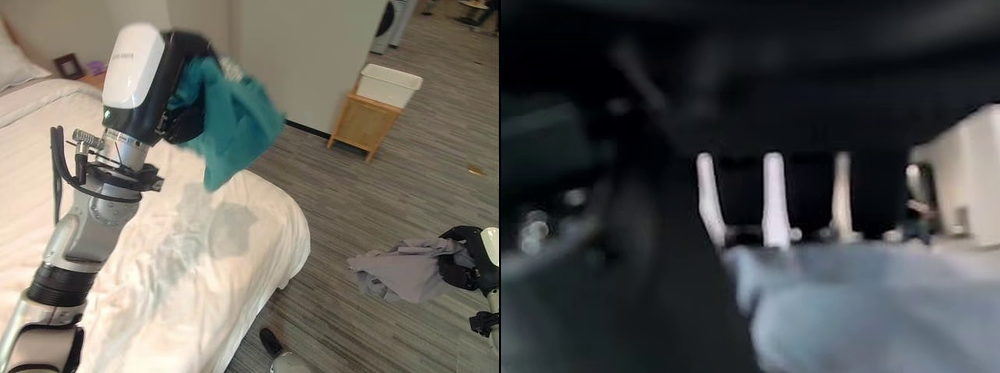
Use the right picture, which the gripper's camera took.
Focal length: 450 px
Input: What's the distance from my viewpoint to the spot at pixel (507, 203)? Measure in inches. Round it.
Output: about 3in
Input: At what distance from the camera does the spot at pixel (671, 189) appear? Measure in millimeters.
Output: about 71mm
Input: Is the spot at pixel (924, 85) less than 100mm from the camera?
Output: yes
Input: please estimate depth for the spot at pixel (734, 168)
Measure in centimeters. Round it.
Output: about 13cm
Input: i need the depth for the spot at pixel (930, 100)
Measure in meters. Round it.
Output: about 0.06m
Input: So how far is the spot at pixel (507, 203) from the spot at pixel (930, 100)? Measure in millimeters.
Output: about 63mm
